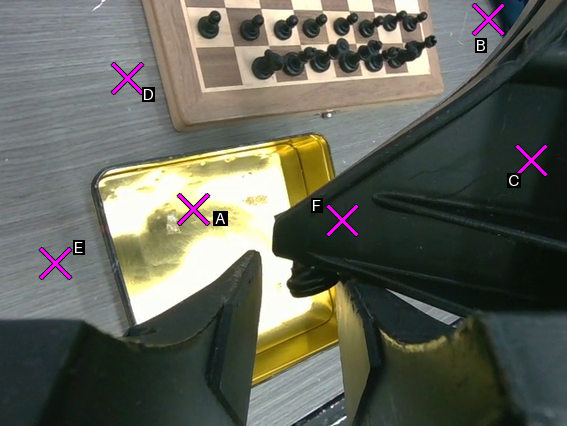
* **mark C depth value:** 8.6 cm
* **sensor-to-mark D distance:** 28.8 cm
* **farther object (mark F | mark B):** Mark B
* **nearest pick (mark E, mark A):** Mark E
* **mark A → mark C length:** 25.3 cm
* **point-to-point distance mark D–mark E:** 14.1 cm
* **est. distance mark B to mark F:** 52.0 cm
